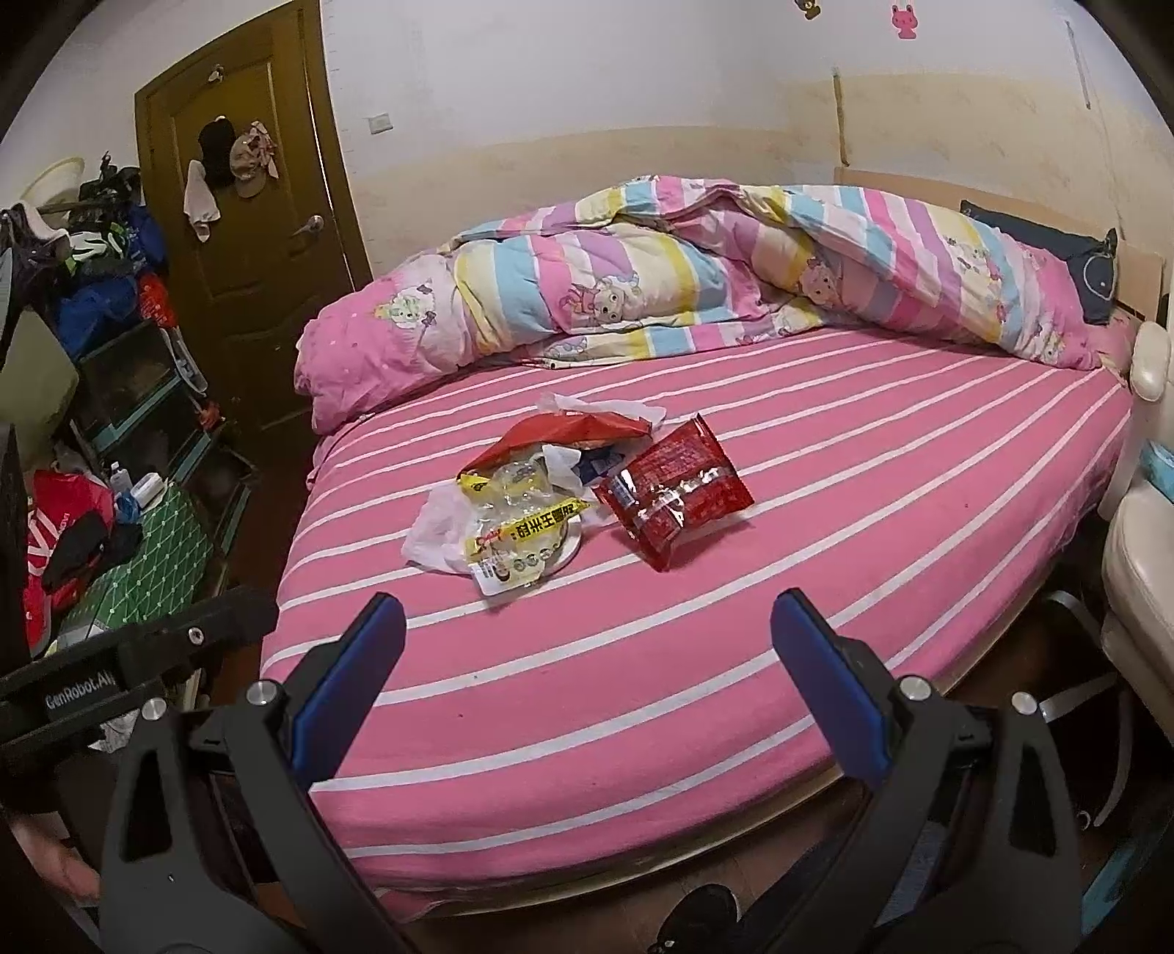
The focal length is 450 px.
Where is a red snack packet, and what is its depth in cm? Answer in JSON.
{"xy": [682, 485], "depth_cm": 36.8}
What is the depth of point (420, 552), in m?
0.40
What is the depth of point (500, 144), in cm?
139.7
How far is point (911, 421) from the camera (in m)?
0.48
